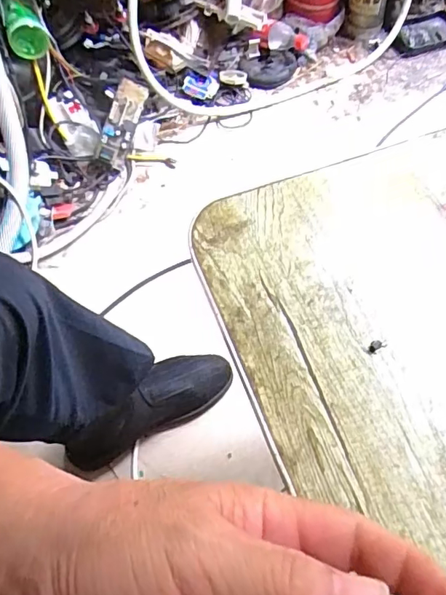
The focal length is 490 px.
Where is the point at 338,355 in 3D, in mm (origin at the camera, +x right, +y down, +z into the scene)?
(73, 36, 307)

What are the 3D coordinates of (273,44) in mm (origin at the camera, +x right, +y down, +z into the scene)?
(117, -591, 1101)

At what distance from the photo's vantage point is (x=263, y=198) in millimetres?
373

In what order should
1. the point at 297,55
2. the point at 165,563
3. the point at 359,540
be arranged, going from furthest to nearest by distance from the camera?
the point at 297,55
the point at 359,540
the point at 165,563

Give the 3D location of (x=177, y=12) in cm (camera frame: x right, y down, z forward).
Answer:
(-9.8, -61.3, 102.4)

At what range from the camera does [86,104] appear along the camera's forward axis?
3.467 feet

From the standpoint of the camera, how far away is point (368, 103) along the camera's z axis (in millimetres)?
1092

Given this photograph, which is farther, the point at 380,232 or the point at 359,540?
the point at 380,232

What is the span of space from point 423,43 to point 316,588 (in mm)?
1279

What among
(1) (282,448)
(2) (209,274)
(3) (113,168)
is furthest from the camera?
(3) (113,168)

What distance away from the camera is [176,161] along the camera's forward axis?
1.018 meters

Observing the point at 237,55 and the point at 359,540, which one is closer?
the point at 359,540

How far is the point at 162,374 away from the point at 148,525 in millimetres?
584

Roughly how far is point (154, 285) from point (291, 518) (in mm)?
719

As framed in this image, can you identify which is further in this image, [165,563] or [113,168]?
[113,168]

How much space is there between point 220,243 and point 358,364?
13.0cm

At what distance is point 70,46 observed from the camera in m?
0.987

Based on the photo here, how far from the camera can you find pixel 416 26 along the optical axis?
1134mm

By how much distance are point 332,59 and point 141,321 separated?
794 millimetres

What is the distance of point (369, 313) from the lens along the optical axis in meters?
0.321

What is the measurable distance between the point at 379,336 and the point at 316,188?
131 mm

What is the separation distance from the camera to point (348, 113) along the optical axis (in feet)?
3.521

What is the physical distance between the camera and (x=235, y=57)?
3.680 feet
